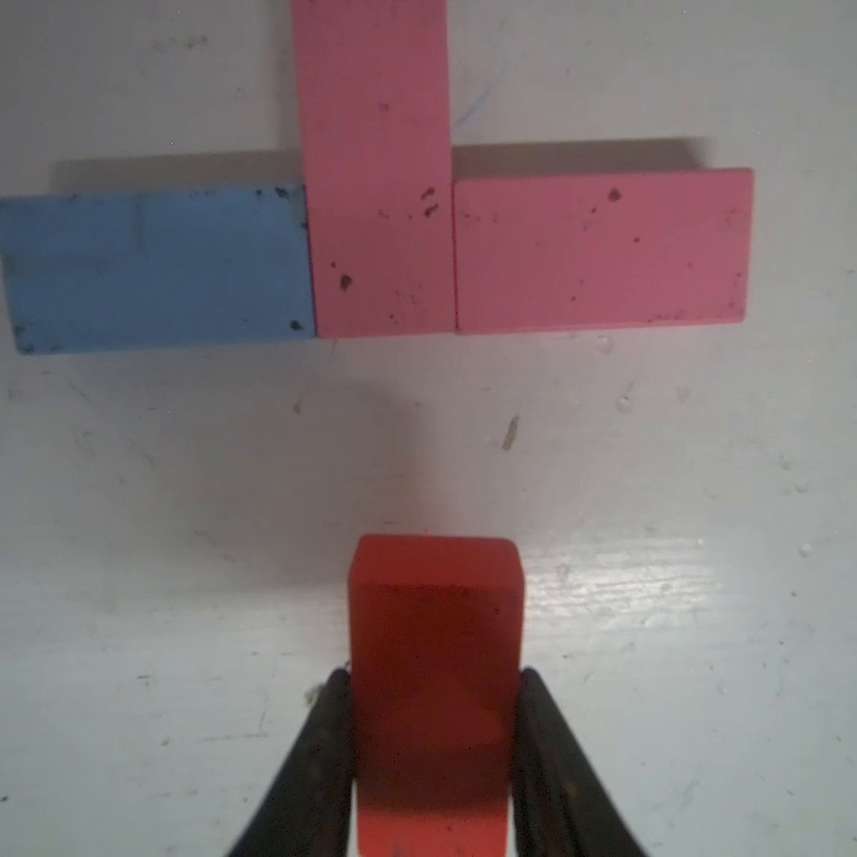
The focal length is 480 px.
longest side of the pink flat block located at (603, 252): 5.9 centimeters.
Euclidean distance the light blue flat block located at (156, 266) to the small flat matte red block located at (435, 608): 8.0 centimeters.
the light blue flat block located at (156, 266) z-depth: 9.4 centimeters.
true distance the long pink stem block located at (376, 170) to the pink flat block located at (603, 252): 4.7 centimeters.
